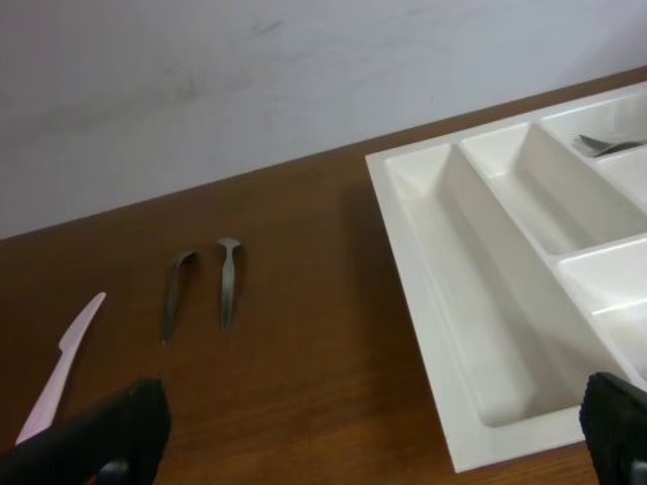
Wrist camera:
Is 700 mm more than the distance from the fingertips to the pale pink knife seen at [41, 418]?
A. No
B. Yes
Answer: B
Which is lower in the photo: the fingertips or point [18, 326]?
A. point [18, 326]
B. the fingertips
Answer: B
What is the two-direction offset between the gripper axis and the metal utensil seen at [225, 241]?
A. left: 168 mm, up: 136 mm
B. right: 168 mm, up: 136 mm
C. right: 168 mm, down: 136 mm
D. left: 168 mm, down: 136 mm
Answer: D
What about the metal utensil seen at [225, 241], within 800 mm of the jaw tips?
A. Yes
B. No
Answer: A
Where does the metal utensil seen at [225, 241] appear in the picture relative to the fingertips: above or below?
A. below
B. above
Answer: B
